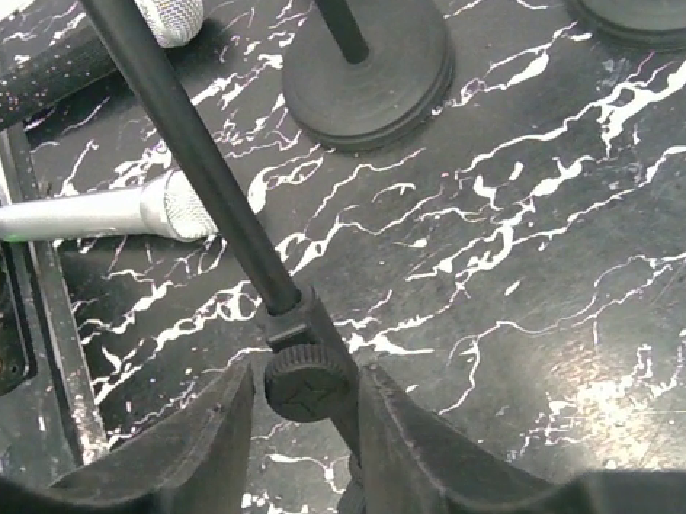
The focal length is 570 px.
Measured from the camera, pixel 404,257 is 34.9 cm away.
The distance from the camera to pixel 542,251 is 32.3 cm.
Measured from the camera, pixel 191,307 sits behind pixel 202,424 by 29.6 cm.
